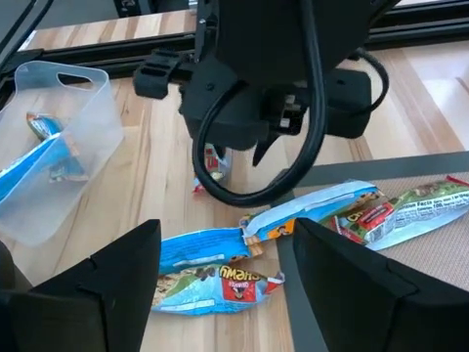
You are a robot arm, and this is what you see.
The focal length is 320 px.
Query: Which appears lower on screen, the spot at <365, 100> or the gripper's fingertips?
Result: The gripper's fingertips.
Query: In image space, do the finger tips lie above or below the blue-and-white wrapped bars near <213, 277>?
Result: Above.
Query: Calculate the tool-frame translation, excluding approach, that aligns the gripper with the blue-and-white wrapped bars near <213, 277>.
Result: Left by 0.0cm, then down by 10.9cm.
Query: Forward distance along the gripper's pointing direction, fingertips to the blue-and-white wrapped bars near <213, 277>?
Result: 12.0cm.
